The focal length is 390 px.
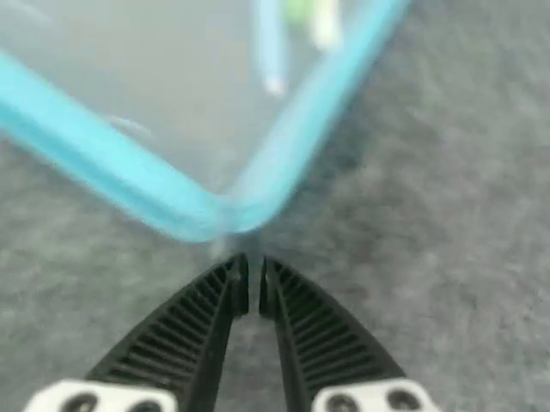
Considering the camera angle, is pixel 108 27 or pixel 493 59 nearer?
pixel 108 27

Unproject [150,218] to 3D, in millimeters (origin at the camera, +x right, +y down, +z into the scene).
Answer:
(-46, 4, 136)

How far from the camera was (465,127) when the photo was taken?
0.18 m

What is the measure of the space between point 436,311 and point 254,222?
3.36 inches

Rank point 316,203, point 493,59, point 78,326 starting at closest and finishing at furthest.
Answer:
point 78,326 < point 316,203 < point 493,59

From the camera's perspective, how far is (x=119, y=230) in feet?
0.44

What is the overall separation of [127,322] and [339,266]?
0.08 m

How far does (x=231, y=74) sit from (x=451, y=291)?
12.9 centimetres

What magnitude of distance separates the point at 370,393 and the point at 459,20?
0.18m

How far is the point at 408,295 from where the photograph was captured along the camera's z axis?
0.16 metres

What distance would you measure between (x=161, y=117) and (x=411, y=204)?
107 mm

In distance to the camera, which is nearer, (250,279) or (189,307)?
(189,307)

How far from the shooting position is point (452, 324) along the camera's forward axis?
165mm

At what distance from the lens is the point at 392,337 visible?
0.504 feet

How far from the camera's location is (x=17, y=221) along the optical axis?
0.408 ft

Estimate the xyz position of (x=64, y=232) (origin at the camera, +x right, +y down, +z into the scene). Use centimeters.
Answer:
(-7.2, 0.9, 12.8)

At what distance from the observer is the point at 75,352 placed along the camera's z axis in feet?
0.41

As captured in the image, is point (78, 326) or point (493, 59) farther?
point (493, 59)

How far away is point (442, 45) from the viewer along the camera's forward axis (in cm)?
18.1

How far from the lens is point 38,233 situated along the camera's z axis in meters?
0.13

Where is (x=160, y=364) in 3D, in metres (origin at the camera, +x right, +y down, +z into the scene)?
(-0.027, 0.034, 0.084)

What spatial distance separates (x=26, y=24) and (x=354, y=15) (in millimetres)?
128

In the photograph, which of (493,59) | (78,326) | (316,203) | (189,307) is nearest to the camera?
(189,307)
